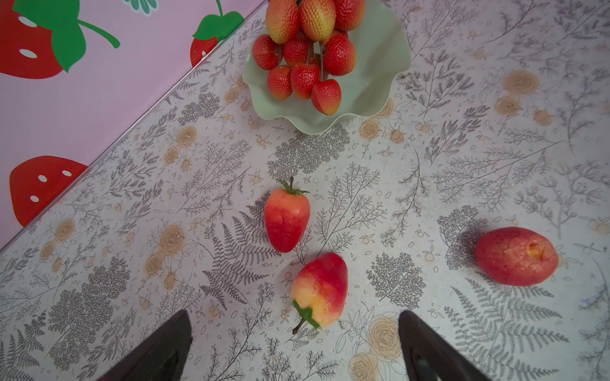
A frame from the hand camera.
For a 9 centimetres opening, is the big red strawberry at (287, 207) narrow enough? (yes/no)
Yes
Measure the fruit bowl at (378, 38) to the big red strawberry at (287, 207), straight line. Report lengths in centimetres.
approx 24.5 centimetres
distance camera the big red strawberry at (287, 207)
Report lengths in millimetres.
Roughly 254 millimetres.
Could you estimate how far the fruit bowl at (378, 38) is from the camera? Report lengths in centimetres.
I'd estimate 28.7 centimetres.
